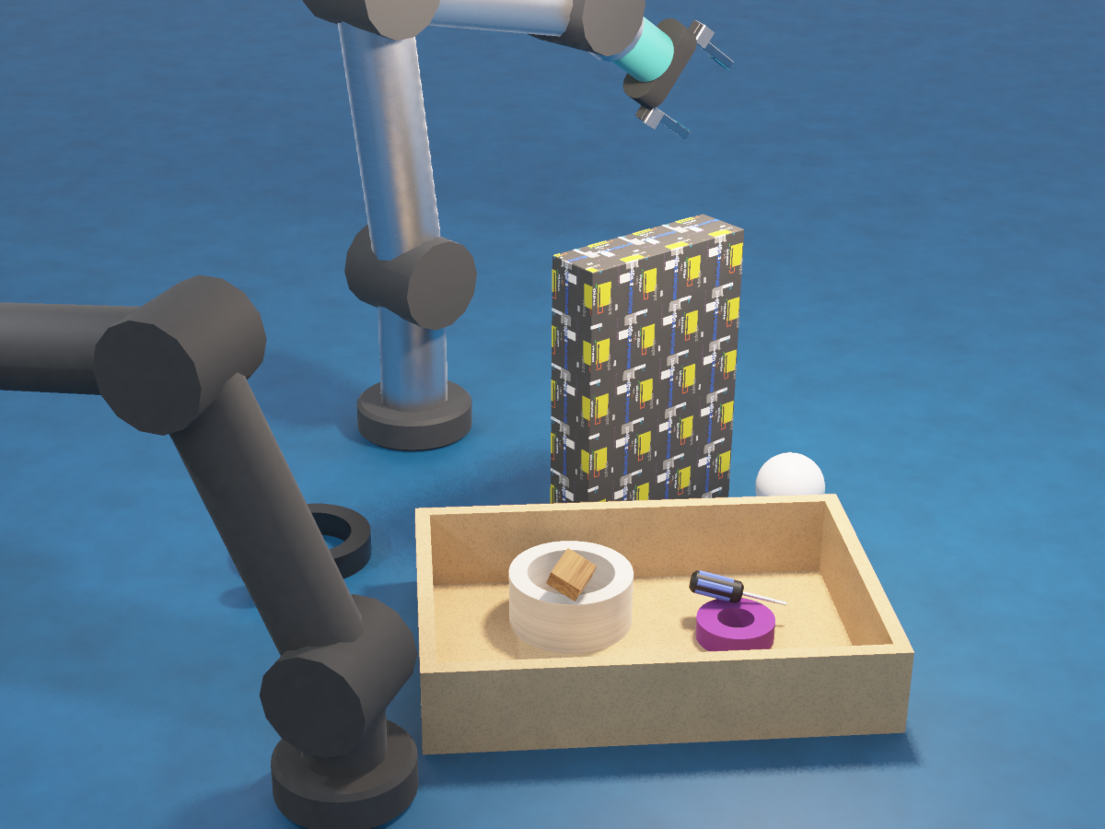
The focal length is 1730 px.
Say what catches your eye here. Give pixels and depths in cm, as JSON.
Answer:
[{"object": "box", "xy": [645, 364], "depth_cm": 158.0}]

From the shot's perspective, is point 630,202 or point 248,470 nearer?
point 248,470

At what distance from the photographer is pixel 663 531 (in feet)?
5.11

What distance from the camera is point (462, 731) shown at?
133.3 centimetres

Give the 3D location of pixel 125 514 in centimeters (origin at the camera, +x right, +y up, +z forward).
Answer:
(-41.4, -9.7, 168.1)

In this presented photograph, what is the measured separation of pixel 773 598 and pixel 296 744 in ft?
1.62

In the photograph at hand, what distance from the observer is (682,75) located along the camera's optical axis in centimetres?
321.4

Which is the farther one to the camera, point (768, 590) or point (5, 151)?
point (5, 151)

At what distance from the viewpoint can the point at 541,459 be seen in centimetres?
179.5

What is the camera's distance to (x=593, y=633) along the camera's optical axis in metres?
1.46

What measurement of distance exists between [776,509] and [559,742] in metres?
0.34

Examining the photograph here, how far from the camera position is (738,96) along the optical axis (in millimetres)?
3089

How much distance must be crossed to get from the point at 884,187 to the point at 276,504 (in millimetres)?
1640

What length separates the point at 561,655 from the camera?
145.9 cm

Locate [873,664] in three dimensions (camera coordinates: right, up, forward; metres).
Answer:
(0.248, -0.193, 1.339)

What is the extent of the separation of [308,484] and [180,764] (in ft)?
1.51

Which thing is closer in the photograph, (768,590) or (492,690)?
(492,690)

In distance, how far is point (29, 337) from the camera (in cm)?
119.2
